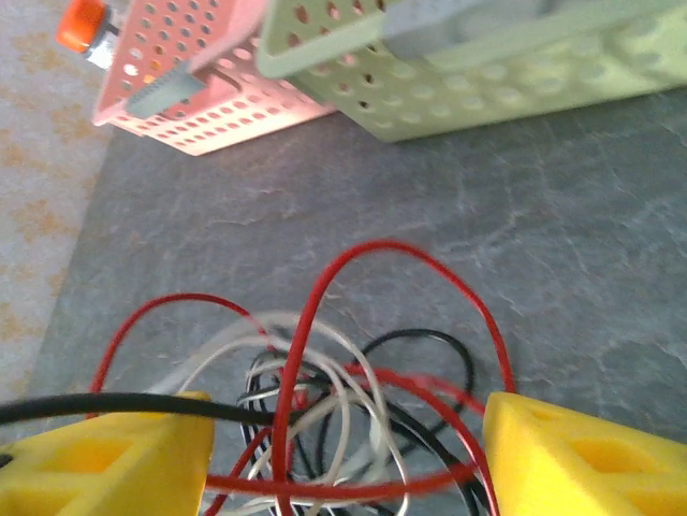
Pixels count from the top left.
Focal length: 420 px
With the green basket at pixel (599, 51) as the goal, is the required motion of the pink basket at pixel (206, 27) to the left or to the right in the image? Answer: right
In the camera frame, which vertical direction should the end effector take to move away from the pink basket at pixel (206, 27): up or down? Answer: down
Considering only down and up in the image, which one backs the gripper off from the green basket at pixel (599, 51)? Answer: down
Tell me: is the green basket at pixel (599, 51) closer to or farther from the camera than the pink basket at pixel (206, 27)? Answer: closer
